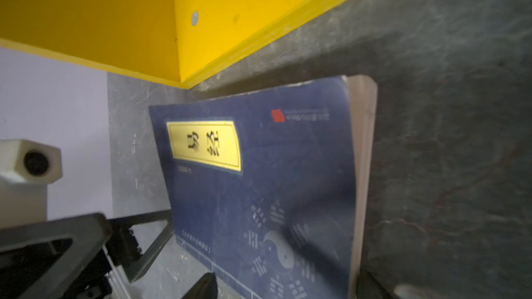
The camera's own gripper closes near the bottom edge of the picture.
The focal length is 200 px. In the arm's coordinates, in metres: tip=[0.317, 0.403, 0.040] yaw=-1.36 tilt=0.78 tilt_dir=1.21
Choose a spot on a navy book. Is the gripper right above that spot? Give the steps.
Navy book: at (266, 155)
Going straight down, the gripper lands at: (296, 273)
Gap right in the picture ≈ -0.013 m
Gap up in the picture ≈ 0.057 m
Picture right, in the arm's axes = (cos(yaw), sin(yaw)) = (cos(-1.36), sin(-1.36)) = (0.209, -0.978)
Picture up, in the arm's axes = (-sin(yaw), cos(yaw)) = (0.978, 0.209)
Move = gap right * picture right + gap up * picture up = -0.013 * (0.209, -0.978) + 0.057 * (0.978, 0.209) = (0.053, 0.025) m
Target = tip + move = (0.317, 0.403) + (0.053, 0.025) = (0.370, 0.428) m
Distance to move = sqrt(0.053^2 + 0.025^2) = 0.059 m
Lined up (within 0.02 m)? 0.059 >= 0.02, so no
